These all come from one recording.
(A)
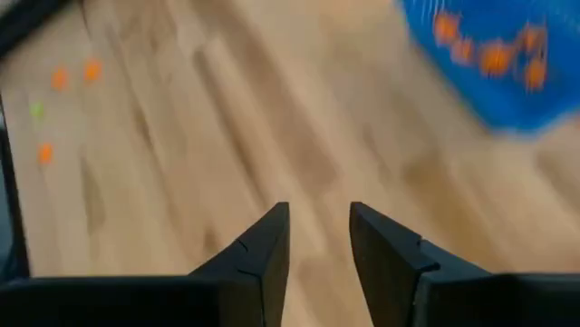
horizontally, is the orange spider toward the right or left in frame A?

right

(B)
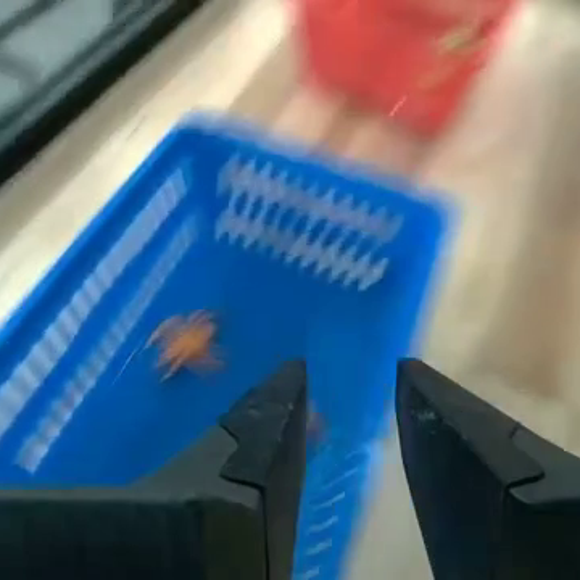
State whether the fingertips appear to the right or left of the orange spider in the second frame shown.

right

